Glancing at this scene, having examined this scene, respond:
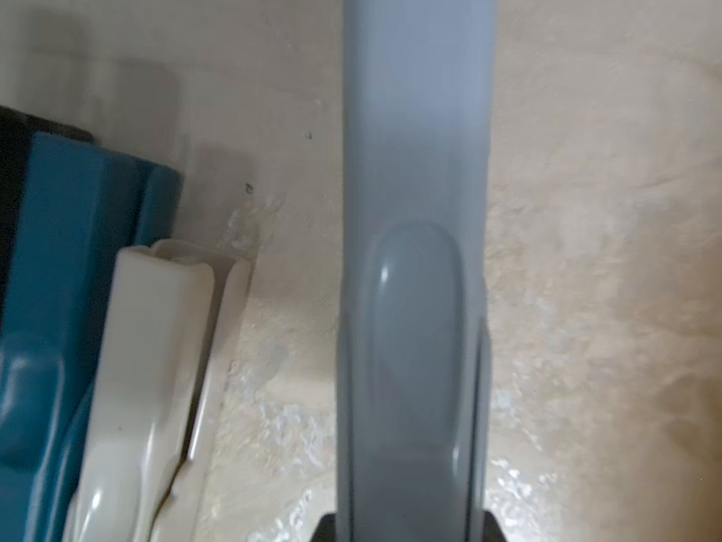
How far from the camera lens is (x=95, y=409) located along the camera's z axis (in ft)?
0.41

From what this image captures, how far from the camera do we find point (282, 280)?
15.1 centimetres

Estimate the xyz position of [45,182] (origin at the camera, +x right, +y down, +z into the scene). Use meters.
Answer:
(-0.078, -0.020, 0.122)

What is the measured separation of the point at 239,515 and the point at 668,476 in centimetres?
15.0

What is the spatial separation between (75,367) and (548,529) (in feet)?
0.51

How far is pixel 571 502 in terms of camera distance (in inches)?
5.68

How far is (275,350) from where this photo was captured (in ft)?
0.50

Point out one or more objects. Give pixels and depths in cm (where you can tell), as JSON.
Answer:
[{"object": "light grey plier", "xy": [415, 240]}, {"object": "whitish plier", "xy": [139, 389], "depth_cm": 12.3}]

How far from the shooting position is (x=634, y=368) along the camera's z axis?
13.9 centimetres

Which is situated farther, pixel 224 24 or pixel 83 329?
pixel 224 24

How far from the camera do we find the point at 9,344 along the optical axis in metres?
0.13

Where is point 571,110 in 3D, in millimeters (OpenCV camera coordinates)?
(69, -49, 137)

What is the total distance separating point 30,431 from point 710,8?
0.23 metres

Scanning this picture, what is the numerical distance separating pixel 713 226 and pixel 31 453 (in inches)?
8.40

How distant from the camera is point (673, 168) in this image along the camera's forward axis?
134 millimetres

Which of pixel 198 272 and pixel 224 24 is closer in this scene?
pixel 198 272

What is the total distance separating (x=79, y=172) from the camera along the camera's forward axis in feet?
0.40

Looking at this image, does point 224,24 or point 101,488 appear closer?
point 101,488
